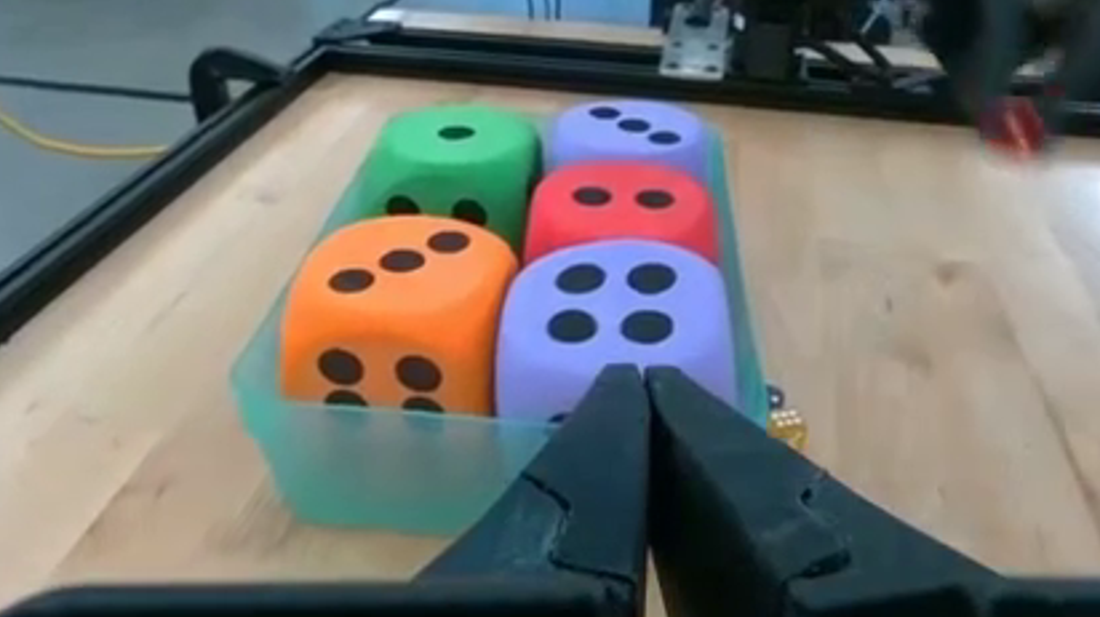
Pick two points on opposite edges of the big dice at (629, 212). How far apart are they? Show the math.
Physical span ≈ 8.0 cm
Edge pixels: (530, 211), (717, 214)
Span in pixels = √((717 − 530)² + (214 − 211)²) = 187 px
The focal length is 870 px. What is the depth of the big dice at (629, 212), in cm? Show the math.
Depth = focal length × physical span / span in pixels = 870 × 8.0 / 187 = 37.2 cm
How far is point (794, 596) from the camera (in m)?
0.057
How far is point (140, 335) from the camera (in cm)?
42.4
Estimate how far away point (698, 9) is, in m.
0.798
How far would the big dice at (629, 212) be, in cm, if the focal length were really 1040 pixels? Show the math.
Depth = focal length × physical span / span in pixels = 1040 × 8.0 / 187 = 44.5 cm
